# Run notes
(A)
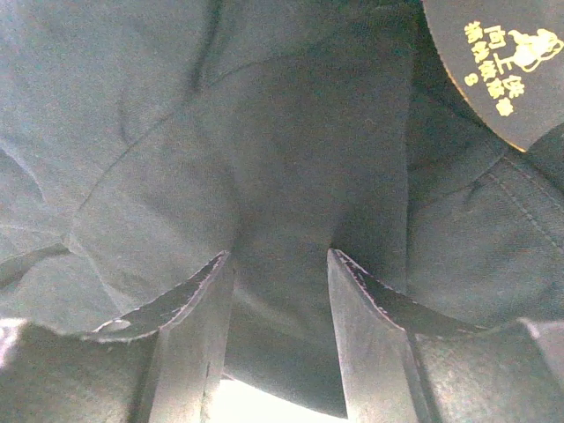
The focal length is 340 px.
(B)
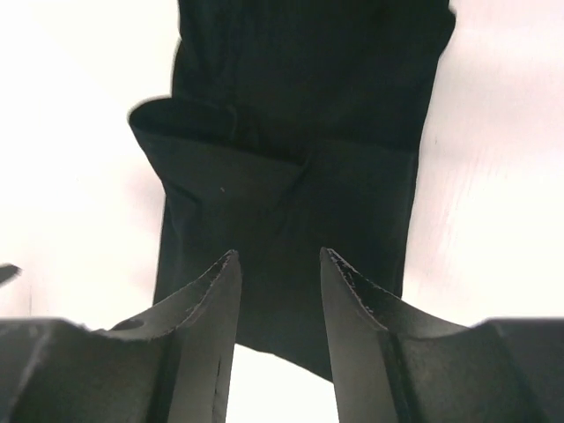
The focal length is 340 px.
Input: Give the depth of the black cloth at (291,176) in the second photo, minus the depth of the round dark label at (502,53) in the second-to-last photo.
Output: 19.9 cm
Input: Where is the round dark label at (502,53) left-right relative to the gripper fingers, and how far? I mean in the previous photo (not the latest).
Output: right 5.8 cm
